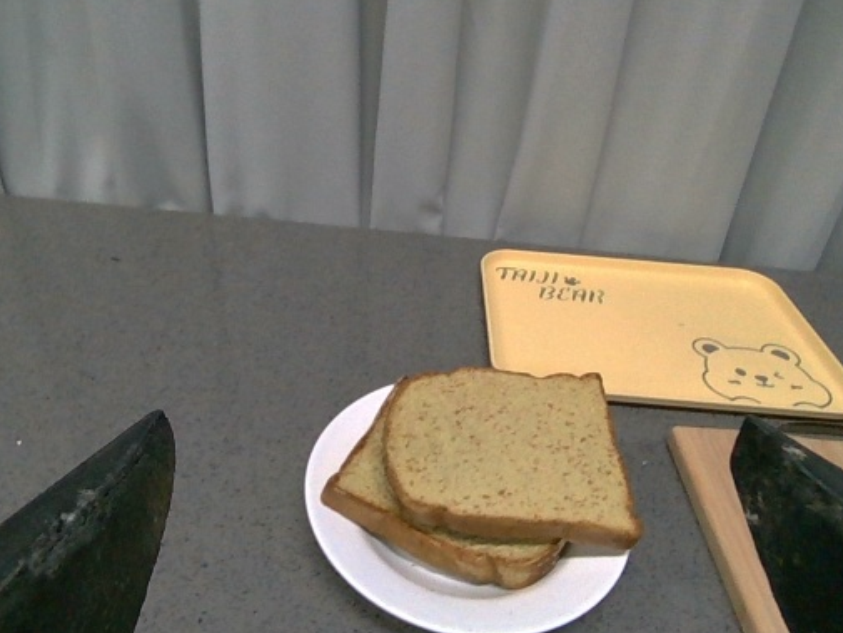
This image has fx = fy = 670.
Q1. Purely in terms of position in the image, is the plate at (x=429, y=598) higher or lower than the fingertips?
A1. lower

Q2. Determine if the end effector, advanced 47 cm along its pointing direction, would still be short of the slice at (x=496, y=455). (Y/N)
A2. N

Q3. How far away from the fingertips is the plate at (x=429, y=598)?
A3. 11.3 in

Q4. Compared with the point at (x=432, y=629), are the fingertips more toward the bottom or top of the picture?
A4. top

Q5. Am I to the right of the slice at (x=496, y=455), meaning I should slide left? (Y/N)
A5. N

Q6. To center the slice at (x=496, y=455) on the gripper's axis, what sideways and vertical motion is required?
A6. right: 2.1 in; down: 7.7 in

